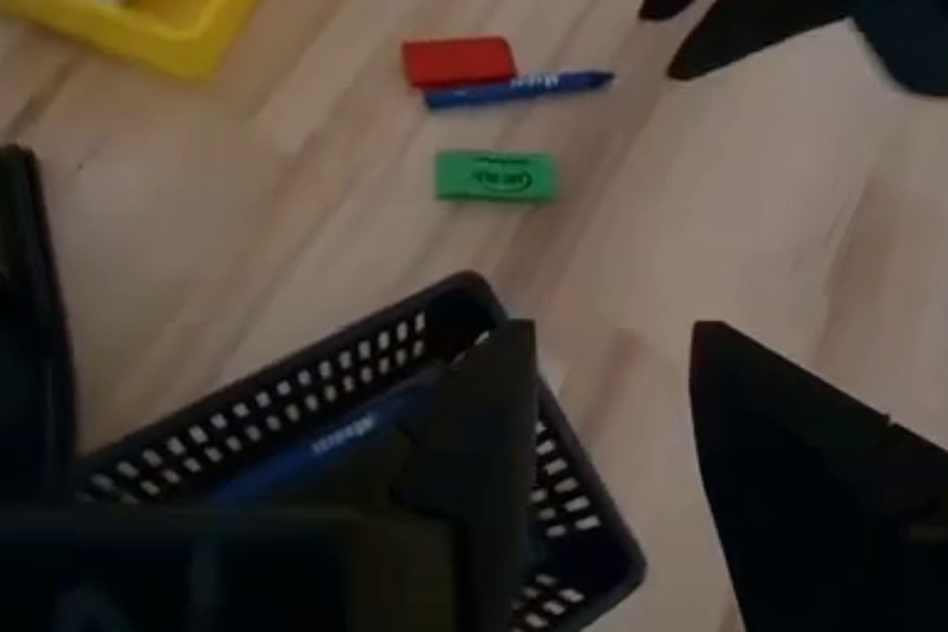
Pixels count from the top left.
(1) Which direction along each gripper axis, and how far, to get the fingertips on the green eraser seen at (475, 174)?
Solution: left by 4.3 cm, down by 3.7 cm, forward by 22.4 cm
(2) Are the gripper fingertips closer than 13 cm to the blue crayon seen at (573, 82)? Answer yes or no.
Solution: no
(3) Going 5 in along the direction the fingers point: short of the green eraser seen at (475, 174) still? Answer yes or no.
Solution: yes
